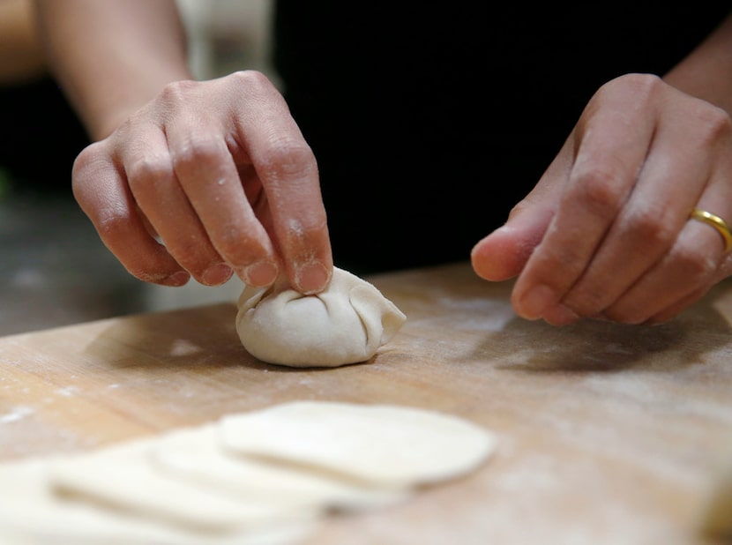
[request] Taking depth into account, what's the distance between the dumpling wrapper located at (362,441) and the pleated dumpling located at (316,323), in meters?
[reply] 0.097 meters
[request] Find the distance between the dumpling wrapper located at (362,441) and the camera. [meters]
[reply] 0.345 meters
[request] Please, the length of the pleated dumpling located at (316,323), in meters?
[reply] 0.066 meters
